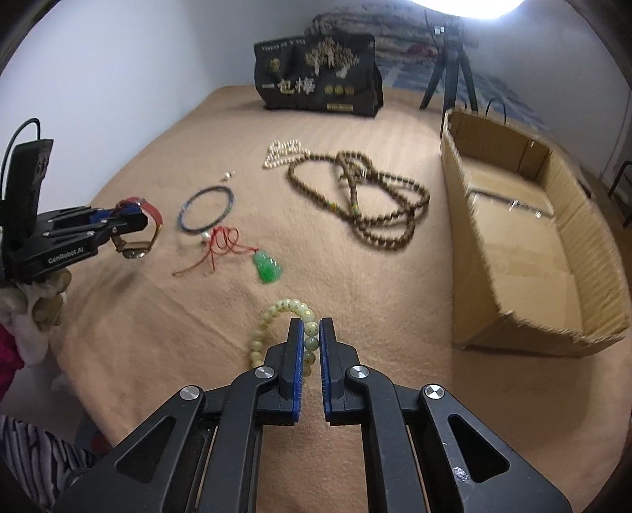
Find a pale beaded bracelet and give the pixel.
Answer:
(273, 312)

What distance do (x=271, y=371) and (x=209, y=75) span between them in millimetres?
768

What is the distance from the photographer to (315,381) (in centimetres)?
14.2

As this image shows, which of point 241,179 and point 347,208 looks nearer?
point 347,208

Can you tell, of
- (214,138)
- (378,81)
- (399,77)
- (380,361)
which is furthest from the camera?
(399,77)

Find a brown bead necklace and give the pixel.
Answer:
[379,237]

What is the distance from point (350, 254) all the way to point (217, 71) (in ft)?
2.363

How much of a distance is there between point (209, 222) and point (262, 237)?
70mm

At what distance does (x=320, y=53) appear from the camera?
28.7cm

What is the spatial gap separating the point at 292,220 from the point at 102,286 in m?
0.247

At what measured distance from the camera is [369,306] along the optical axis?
0.544 ft

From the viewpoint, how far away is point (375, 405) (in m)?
0.061

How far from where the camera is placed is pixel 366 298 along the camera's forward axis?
0.557 ft

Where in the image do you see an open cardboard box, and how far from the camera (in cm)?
[474,276], 11.4 cm

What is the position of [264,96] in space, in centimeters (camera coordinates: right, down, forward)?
(-9.1, -32.8, 39.5)

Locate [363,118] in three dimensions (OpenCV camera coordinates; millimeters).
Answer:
(85, -233, 339)

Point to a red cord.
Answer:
(226, 242)

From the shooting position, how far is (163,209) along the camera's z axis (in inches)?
10.62

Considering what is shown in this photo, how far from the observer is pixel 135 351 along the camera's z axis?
16.5cm

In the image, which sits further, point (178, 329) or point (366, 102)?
point (366, 102)

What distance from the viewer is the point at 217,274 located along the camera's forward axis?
200mm
